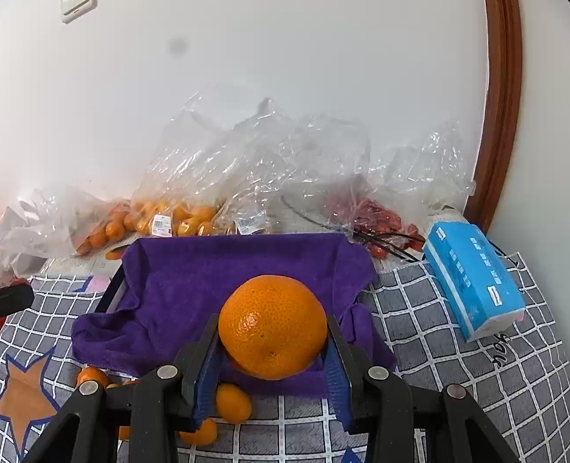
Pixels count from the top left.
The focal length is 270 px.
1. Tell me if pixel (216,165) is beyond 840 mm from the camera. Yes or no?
No.
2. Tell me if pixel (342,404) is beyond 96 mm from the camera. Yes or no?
No.
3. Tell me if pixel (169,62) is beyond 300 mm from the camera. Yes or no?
Yes.
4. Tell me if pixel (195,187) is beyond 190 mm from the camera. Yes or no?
Yes.
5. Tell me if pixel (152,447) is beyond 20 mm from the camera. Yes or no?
Yes.
